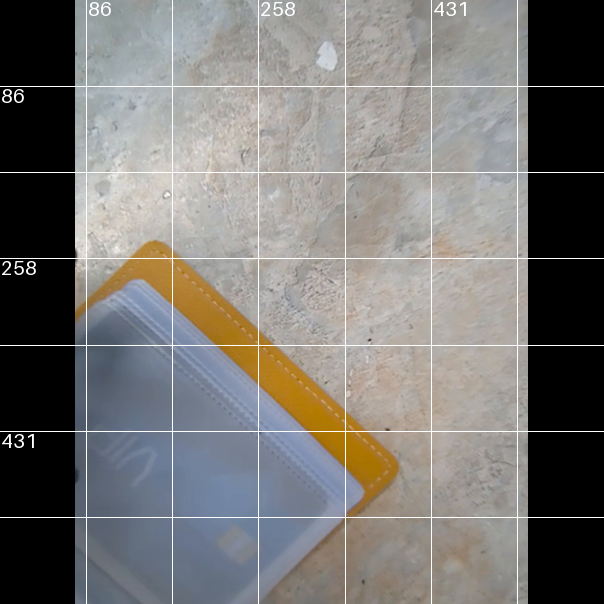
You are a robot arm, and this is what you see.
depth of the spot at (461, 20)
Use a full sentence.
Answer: From the lens, the spot at (461, 20) is about 0.156 m away.
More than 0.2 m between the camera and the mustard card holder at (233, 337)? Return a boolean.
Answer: false
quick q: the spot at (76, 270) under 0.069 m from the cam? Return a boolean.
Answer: false
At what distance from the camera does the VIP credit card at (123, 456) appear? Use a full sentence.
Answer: The z-distance from the camera to the VIP credit card at (123, 456) is 0.115 m.
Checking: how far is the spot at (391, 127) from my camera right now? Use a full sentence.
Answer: The spot at (391, 127) sits 0.148 m from the camera.
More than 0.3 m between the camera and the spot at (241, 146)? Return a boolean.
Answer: false
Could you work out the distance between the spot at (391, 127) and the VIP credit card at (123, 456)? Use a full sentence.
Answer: From the spot at (391, 127) to the VIP credit card at (123, 456) it is 0.135 m.
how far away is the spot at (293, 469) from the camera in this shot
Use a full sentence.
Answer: From the viewpoint of this photo, the spot at (293, 469) is 0.120 m away.
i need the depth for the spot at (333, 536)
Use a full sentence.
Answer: Measured from the camera, the spot at (333, 536) is 0.126 m away.
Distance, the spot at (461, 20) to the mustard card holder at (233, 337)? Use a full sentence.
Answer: Between the spot at (461, 20) and the mustard card holder at (233, 337), the distance is 0.131 m.
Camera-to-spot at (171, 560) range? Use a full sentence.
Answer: Relative to the camera, the spot at (171, 560) sits at a depth of 0.112 m.
